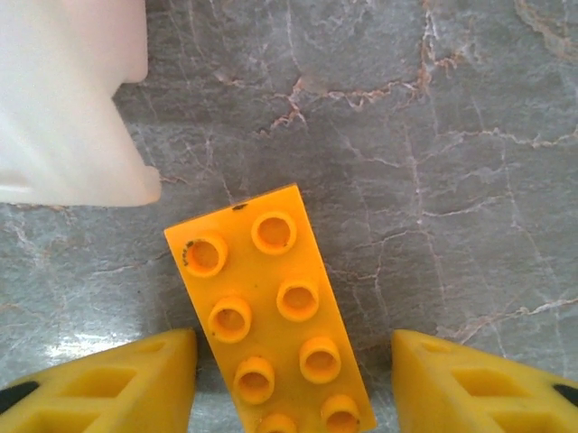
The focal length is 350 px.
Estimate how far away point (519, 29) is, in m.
0.081
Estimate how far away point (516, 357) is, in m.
0.094
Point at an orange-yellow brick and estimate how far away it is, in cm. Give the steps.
Position in the image: (249, 262)
Edges: (211, 347), (336, 305)
Size in the image = √((336 − 211)² + (347 − 305)²) = 132 px
Actual size ≈ 3.1 cm
Distance = focal length × actual size / size in the image = 350 × 3.1 / 132 = 8.2 cm
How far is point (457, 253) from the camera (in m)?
0.090
